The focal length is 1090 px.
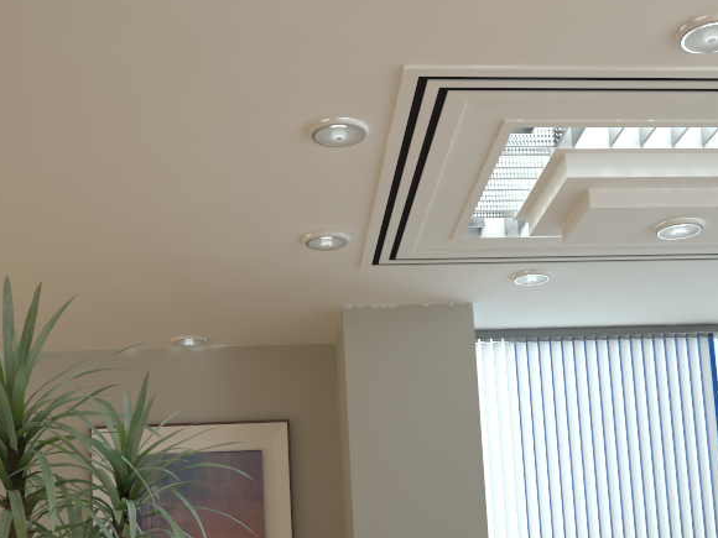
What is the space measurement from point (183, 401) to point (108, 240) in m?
2.20

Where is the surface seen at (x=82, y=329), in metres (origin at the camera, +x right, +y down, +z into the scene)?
(-1.70, 0.38, 6.86)

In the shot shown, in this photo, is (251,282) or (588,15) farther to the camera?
(251,282)

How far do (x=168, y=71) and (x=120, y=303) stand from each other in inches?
110

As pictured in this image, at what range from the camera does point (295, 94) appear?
4.00 m

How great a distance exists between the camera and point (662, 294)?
6.68m

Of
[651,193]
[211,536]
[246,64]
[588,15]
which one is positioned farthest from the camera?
[211,536]

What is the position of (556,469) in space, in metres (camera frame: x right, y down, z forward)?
(1.32, 1.33, 7.16)

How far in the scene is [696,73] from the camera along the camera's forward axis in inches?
154

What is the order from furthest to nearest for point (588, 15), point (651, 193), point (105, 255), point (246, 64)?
point (105, 255)
point (651, 193)
point (246, 64)
point (588, 15)

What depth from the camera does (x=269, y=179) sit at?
472 cm

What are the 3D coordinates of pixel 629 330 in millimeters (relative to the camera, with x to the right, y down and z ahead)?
(1841, 413, 7376)

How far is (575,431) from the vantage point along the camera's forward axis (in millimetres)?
7249

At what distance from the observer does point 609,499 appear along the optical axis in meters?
7.16

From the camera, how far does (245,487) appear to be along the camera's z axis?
23.3ft

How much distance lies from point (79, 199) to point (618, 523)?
4170mm

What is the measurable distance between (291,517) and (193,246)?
7.76 feet

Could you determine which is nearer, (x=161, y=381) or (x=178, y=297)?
(x=178, y=297)

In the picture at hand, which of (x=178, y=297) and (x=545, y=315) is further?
(x=545, y=315)

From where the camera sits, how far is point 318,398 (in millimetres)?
7369

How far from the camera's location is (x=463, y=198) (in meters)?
5.01

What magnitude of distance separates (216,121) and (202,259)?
5.21 feet

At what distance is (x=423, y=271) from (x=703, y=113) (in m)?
2.10
